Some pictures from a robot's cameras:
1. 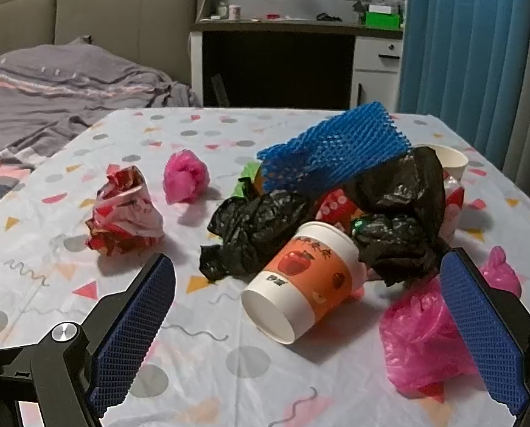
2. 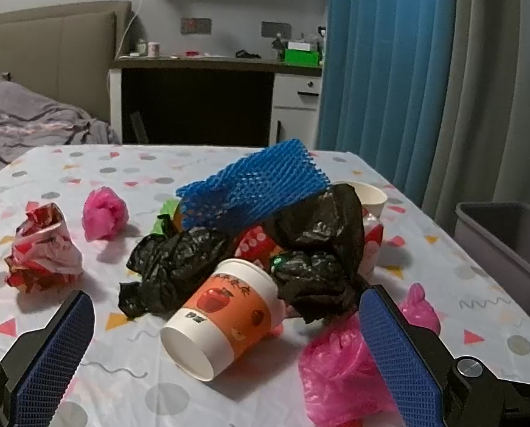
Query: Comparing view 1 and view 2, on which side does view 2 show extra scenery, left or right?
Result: right
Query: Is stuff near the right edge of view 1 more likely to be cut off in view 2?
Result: no
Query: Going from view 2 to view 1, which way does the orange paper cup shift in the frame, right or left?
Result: right
